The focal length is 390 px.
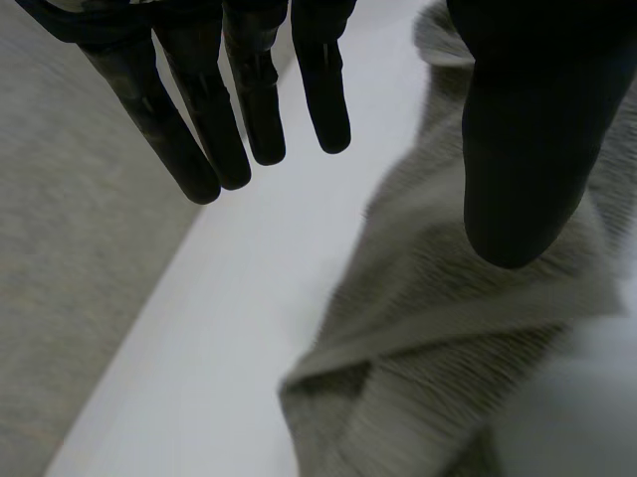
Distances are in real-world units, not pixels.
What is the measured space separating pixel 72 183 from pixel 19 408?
32.3 centimetres

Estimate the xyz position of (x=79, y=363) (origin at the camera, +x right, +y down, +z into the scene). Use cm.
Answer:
(-35.6, 18.0, 57.4)

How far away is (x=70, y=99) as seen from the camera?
520 millimetres

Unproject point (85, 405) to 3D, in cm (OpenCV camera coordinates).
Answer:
(-34.7, 24.4, 57.4)

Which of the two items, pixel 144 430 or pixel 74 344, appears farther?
pixel 74 344

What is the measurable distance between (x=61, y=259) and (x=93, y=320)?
10.1 cm

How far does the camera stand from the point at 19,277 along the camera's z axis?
0.515 metres

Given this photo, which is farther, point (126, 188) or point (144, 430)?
point (126, 188)

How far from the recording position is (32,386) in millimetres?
545

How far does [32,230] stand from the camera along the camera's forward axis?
514mm

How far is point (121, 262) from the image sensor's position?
1.898 ft

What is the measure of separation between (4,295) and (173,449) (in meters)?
0.359

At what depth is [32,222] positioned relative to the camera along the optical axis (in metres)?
0.513

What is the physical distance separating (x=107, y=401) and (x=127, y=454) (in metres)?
0.131

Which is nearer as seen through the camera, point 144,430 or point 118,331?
point 144,430

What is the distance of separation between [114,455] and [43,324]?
0.822 feet

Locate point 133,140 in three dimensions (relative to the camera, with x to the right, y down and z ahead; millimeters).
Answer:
(-274, -150, 574)

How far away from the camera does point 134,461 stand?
0.366 metres

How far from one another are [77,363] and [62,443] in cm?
11.4

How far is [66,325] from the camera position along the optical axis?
0.556 m

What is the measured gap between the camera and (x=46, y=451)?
21.90 inches
